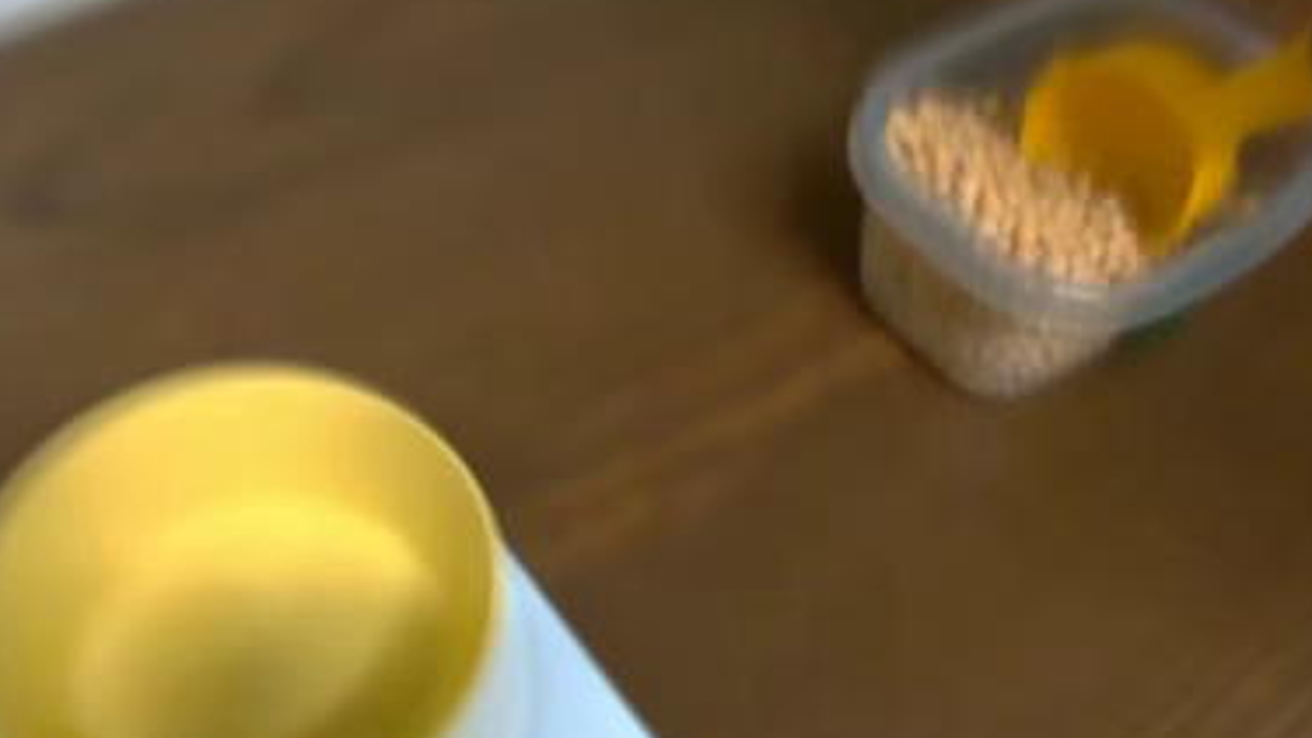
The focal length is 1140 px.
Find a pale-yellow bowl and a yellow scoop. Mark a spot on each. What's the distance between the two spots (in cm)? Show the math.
Pale-yellow bowl: pixel (225, 592), depth ≈ 29.3 cm
Yellow scoop: pixel (1145, 120), depth ≈ 34.7 cm
Difference across the image ≈ 30.1 cm
Depth difference = 34.7 - 29.3 = 5.4 cm
Straight-line distance = sqrt(difference across the image^2 + depth difference^2) = sqrt(30.1^2 + 5.4^2) = 30.6 cm
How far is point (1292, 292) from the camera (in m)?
0.427
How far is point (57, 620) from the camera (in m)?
0.266
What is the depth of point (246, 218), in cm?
42.2
